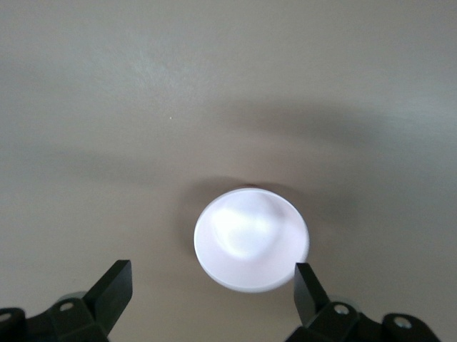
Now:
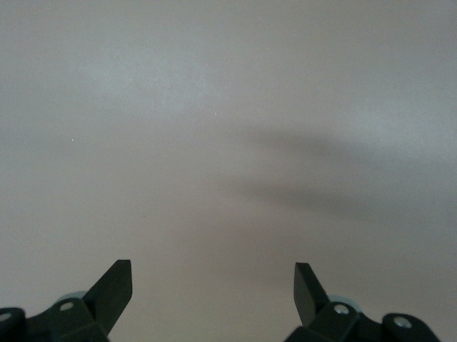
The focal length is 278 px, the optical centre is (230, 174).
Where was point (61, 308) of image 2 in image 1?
on the gripper
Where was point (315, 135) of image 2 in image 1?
[350, 145]
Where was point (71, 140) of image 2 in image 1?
out of view
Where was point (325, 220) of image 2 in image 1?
[364, 284]
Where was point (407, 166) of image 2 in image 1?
out of view
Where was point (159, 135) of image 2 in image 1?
[79, 153]
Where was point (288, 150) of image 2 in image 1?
[301, 174]
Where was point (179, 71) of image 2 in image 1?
[102, 37]
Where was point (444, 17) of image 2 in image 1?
out of view
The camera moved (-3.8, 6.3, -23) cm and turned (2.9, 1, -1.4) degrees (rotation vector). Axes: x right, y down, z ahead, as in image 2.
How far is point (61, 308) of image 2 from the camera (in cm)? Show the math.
In image 1: it moves with the camera, so can't triangulate
Depth by eye ≈ 10.4 cm
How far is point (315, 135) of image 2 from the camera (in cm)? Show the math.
In image 1: (350, 145)
Lens distortion: small
Corrected for the turn = (350, 145) rotated by (-2.9, -1, 1.4) degrees = (344, 162)
Parallax in x = 344 - 315 = 29 px
Pixels from centre = 344 - 230 = 114 px
Depth = (focal length * move right - pixels from centre * move ahead) / parallax = (278 * (-3.8) - 114 * (-23)) / 29 = (-1056.4 - (-2622)) / 29 = 1565.6 / 29 = 54.0 cm
